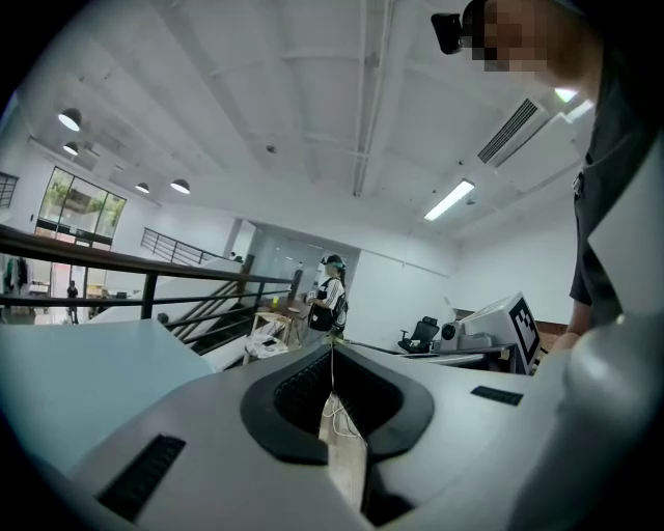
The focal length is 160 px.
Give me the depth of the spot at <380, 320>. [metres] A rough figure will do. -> 3.36 m
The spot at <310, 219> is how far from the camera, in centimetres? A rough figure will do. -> 364 cm
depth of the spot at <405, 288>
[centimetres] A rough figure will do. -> 341 cm
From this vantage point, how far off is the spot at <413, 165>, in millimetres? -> 2304 mm
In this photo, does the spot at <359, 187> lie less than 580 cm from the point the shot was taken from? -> yes
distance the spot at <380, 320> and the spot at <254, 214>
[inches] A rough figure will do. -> 160 in
